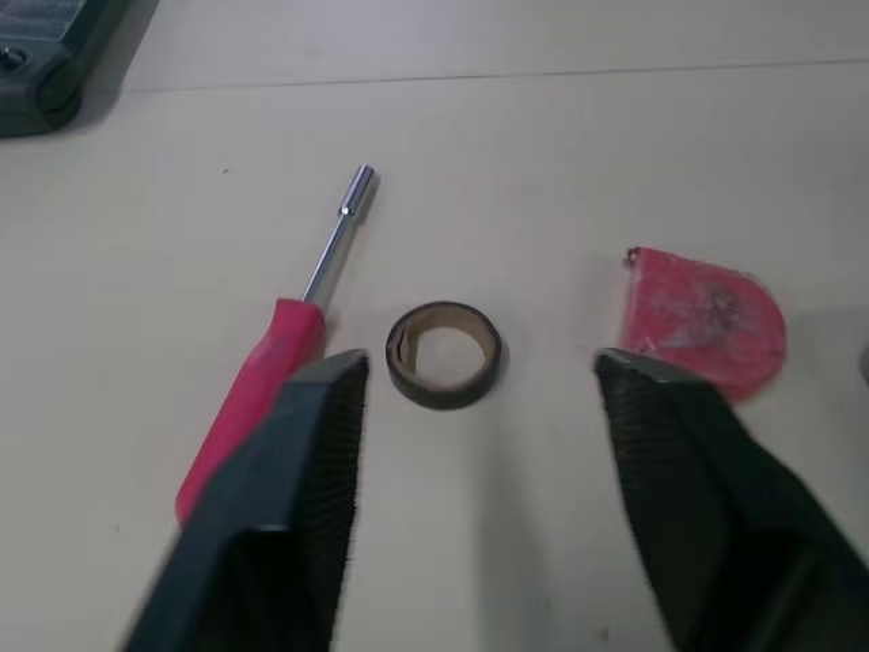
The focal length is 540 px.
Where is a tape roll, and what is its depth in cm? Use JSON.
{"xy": [463, 318], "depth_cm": 21.0}
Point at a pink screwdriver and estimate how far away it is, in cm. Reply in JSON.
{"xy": [291, 340], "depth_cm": 19.2}
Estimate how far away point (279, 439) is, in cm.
6.7
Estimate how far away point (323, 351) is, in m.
0.206
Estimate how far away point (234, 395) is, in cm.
18.2
